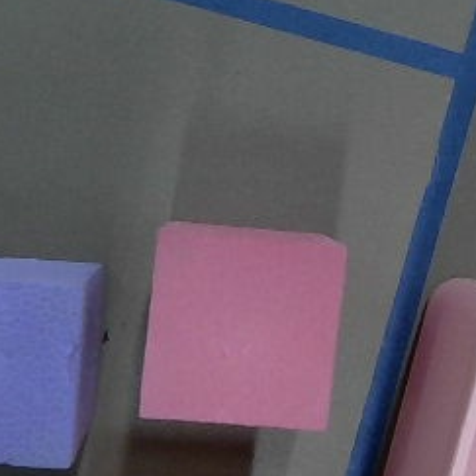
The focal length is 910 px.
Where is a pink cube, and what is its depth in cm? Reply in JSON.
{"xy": [245, 298], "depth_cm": 28.2}
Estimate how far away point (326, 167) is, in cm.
34.1
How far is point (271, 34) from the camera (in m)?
0.34
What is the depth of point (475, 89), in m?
0.34
